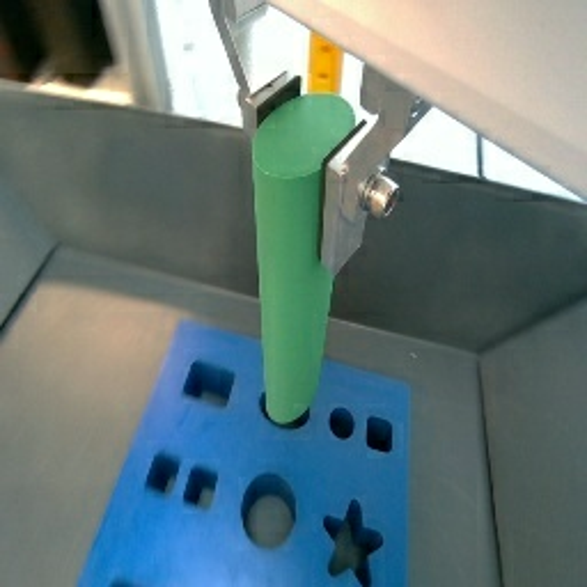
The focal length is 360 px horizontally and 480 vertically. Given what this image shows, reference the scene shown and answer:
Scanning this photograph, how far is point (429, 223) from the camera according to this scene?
35.0 cm

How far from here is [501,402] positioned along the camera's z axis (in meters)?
0.362

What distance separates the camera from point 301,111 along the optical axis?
12.4 centimetres

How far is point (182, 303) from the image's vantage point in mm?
431

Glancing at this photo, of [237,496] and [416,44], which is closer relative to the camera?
[416,44]

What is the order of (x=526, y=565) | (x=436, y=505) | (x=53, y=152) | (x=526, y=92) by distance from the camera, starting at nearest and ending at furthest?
(x=526, y=92) < (x=526, y=565) < (x=436, y=505) < (x=53, y=152)

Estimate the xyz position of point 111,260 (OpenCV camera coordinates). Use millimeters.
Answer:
(-226, -32, 458)

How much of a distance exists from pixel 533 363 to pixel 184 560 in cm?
34.7

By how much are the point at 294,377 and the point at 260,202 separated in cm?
8.4

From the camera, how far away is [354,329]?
0.423 meters

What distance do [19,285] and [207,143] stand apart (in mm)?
273

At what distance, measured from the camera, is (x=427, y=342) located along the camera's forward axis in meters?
0.416

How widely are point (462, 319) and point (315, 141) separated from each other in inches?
13.28

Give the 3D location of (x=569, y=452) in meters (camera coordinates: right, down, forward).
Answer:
(0.239, 0.101, 0.299)

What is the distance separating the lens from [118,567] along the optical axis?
25.6 centimetres

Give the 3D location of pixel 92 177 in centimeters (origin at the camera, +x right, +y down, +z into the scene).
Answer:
(-21.9, -9.8, 40.0)

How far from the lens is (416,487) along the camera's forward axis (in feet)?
1.109

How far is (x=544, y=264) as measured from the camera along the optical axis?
13.44 inches

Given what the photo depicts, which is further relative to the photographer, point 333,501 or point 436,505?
point 436,505

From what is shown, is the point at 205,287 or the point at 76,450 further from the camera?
the point at 205,287

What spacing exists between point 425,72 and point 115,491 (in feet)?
1.000

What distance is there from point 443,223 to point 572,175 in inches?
11.92

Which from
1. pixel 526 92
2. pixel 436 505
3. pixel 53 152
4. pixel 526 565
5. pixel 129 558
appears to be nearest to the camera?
pixel 526 92
